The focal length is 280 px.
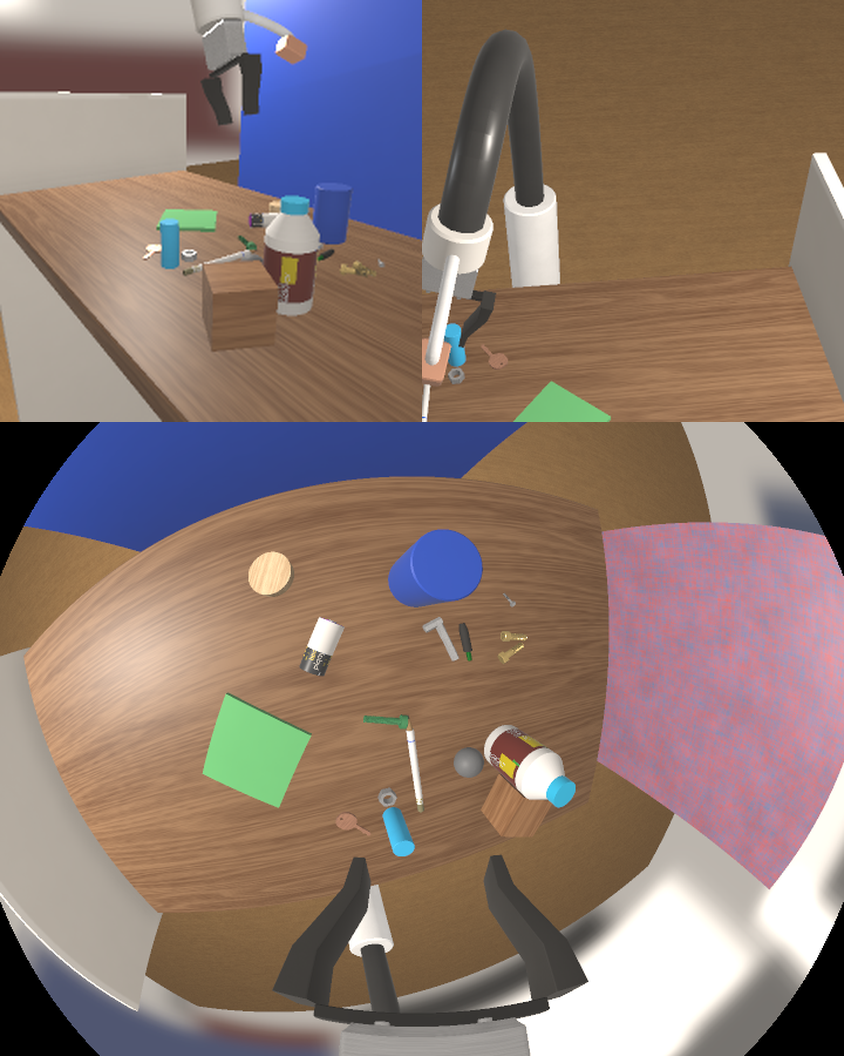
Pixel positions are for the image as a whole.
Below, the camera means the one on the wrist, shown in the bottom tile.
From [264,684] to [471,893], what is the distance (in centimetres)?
231.5

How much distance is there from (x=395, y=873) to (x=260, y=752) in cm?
26.8

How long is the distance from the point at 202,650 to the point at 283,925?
7.372ft

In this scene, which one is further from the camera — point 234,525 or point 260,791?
point 260,791

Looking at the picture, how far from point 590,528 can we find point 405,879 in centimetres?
196.9

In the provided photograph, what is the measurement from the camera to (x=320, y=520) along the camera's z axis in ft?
0.655

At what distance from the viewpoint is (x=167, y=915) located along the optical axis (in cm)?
131.7

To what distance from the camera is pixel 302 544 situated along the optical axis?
20.5 centimetres

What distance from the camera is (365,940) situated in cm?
43.1

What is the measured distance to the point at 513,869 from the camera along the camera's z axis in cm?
208.5

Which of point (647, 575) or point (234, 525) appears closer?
point (234, 525)

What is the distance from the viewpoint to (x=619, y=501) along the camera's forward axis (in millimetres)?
1103

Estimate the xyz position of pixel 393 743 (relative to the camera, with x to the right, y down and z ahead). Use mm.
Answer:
(-31, 6, 314)

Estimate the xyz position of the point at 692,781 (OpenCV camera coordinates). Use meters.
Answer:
(0.512, 0.081, 0.353)

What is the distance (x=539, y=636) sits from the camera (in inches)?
12.37

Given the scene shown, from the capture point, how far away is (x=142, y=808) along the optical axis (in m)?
0.238

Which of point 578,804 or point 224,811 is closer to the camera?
point 224,811

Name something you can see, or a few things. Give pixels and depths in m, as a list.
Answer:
- ball [467, 761]: 0.314 m
- bottle [528, 765]: 0.273 m
- cylinder [397, 832]: 0.304 m
- bolt [388, 721]: 0.290 m
- battery [321, 647]: 0.228 m
- pen [415, 766]: 0.323 m
